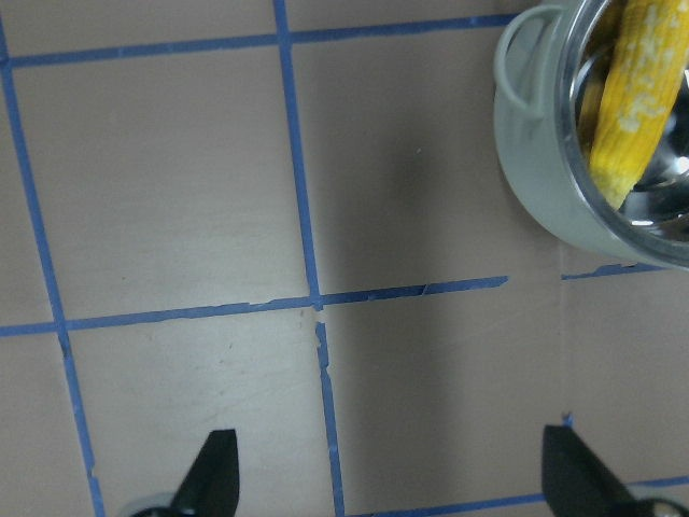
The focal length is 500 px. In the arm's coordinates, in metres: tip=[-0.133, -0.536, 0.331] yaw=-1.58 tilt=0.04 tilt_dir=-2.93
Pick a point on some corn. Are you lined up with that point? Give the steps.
Corn: at (649, 59)
Going straight down, the gripper lands at: (357, 271)
Error right in the picture: about 0.231 m
Error up in the picture: about 0.180 m
Picture right, in the arm's axes = (cos(yaw), sin(yaw)) = (cos(-1.58), sin(-1.58)) = (-0.009, -1.000)
Picture up, in the arm's axes = (-sin(yaw), cos(yaw)) = (1.000, -0.009)
Move = error right * picture right + error up * picture up = 0.231 * (-0.009, -1.000) + 0.180 * (1.000, -0.009) = (0.178, -0.233) m
New position = tip + move = (-0.133, -0.536) + (0.178, -0.233) = (0.045, -0.769) m
Length of the move = sqrt(0.178^2 + (-0.233)^2) = 0.293 m
Lined up (within 0.02 m)? 0.293 >= 0.02, so no
